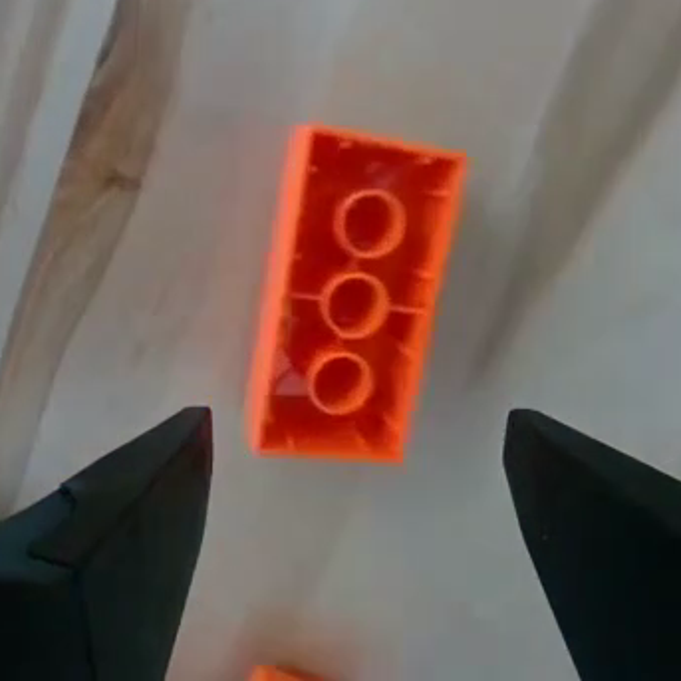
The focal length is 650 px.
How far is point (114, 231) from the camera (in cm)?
13.2
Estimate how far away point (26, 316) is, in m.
0.133
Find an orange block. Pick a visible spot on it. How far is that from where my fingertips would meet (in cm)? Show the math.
Where the fingertips would meet: at (372, 441), depth: about 11.0 cm
Orange block: at (354, 298), depth: about 13.4 cm
Ahead = object depth - fingertip depth = 13.4 - 11.0 = 2.4 cm
Right of the fingertips: about -0.1 cm
Down from the fingertips: about -2.5 cm
Total distance = sqrt(ahead^2 + right^2 + down^2) = sqrt(2.4^2 + (-0.1)^2 + (-2.5)^2) = 3.5 cm
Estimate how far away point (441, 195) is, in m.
0.129
